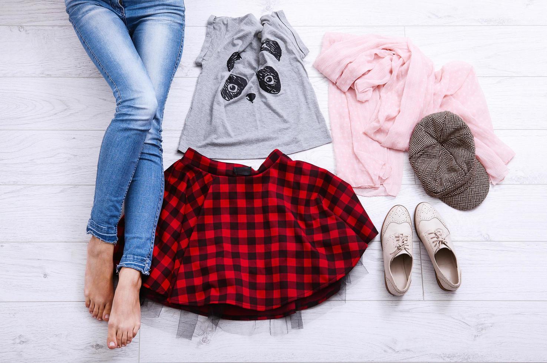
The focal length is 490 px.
Compare the depth of point x=217, y=5 and the beige oxford shoe at x=398, y=250. Which is farther?
Answer: point x=217, y=5
Estimate the distance between the camera and point x=285, y=120.
Answer: approximately 152 cm
From where this photo was taken, how far away is the red plaid skirt?
Answer: approximately 138 cm
